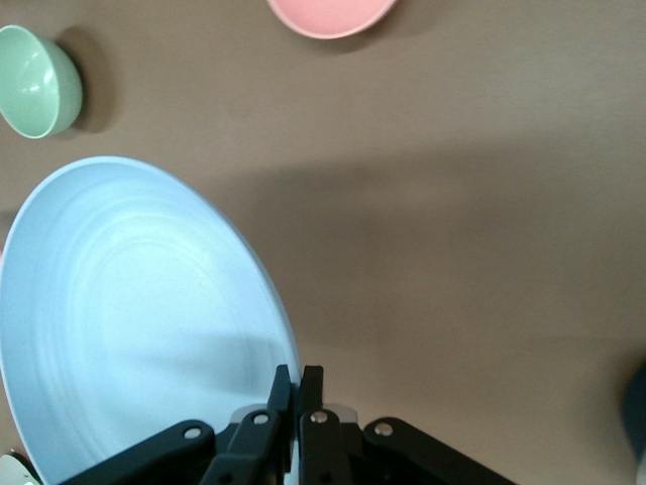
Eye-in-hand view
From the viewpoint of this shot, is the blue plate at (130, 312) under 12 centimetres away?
no

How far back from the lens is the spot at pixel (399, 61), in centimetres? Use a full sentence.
The depth of the spot at pixel (399, 61) is 35.9 centimetres.

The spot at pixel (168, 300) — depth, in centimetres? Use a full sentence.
The spot at pixel (168, 300) is at a depth of 20.4 centimetres.

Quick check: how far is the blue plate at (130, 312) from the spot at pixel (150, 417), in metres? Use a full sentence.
distance from the blue plate at (130, 312) to the spot at pixel (150, 417) is roughly 0.061 metres

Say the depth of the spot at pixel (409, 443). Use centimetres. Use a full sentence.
From the viewpoint of this photo, the spot at pixel (409, 443) is 10.2 centimetres away.

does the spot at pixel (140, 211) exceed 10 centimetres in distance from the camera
yes

